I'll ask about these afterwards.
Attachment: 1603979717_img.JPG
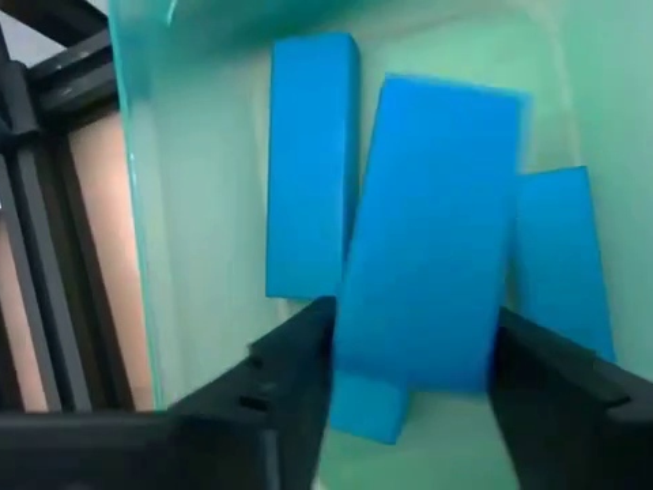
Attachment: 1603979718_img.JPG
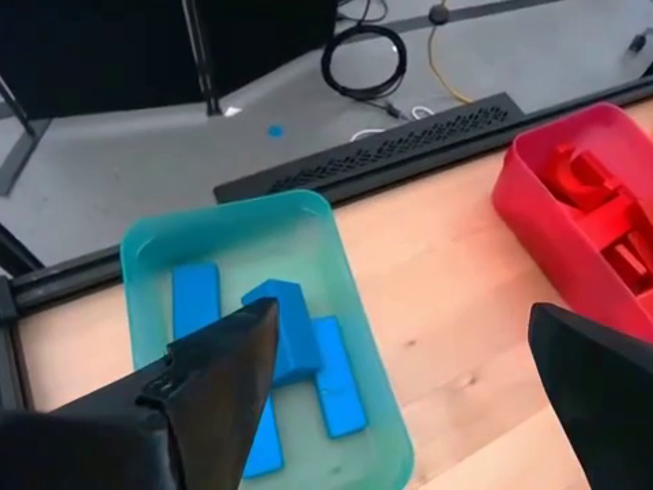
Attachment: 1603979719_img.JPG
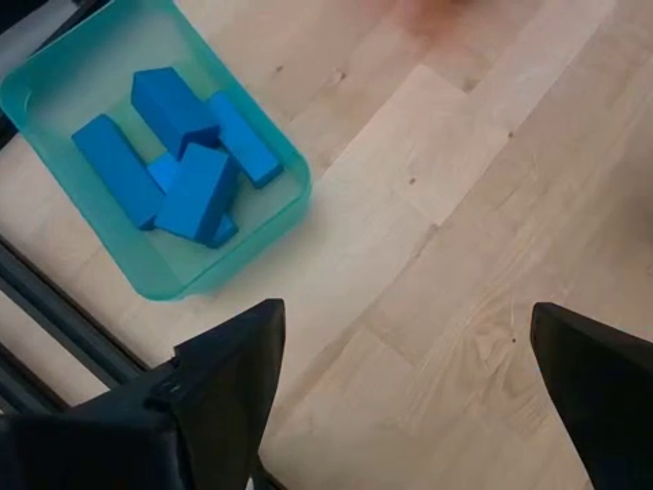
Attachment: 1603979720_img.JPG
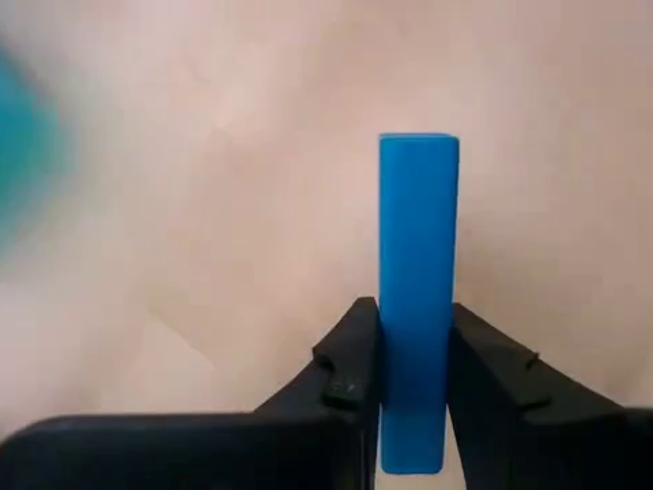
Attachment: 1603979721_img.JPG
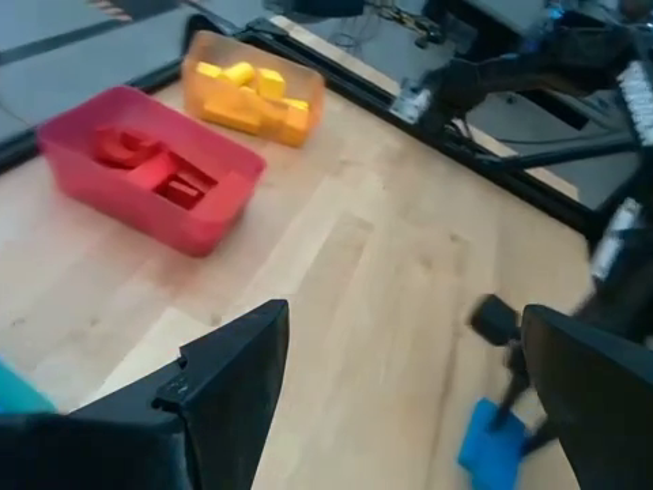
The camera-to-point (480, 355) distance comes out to 51.4 cm.
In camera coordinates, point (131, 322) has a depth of 39.9 cm.
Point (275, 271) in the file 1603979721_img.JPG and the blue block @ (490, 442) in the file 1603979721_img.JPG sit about 27.6 cm from each other.
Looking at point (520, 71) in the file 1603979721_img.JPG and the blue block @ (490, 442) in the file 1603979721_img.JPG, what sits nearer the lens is the blue block @ (490, 442) in the file 1603979721_img.JPG.
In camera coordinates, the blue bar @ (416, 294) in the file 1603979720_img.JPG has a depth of 8.5 cm.
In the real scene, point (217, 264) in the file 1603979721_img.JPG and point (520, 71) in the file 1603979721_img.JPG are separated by 42.8 cm, point to point.
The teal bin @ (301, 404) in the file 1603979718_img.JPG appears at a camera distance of 29.0 cm.
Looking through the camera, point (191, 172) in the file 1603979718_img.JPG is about 139.0 cm away.
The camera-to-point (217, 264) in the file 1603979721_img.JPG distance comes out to 47.2 cm.
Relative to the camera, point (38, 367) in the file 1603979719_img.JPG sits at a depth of 32.0 cm.
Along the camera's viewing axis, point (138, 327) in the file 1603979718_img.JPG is 28.2 cm out.
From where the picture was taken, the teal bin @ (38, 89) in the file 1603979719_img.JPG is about 34.1 cm away.
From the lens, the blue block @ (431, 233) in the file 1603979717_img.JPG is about 8.0 cm away.
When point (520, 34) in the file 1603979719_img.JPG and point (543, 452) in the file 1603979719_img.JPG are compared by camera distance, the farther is point (520, 34) in the file 1603979719_img.JPG.
